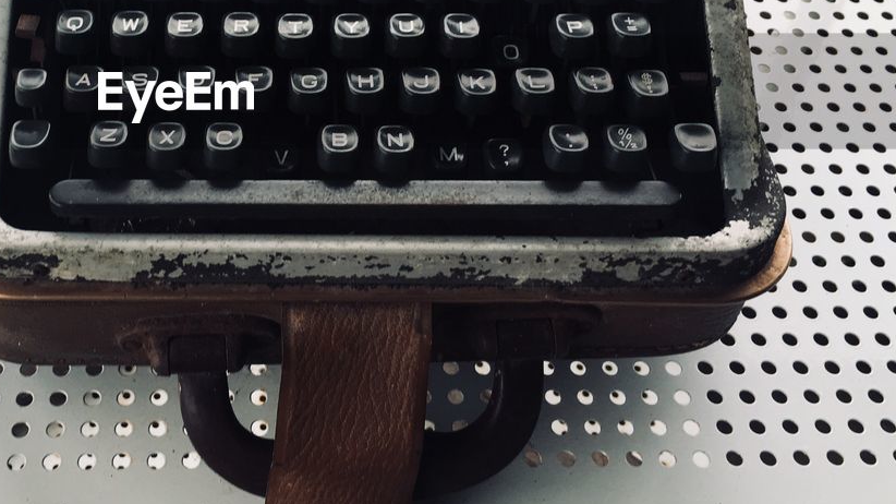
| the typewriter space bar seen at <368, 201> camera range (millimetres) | 487 |
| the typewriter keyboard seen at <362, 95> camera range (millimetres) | 490 |
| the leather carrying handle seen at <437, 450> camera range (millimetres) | 497 |
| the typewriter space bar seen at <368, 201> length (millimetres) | 205 |
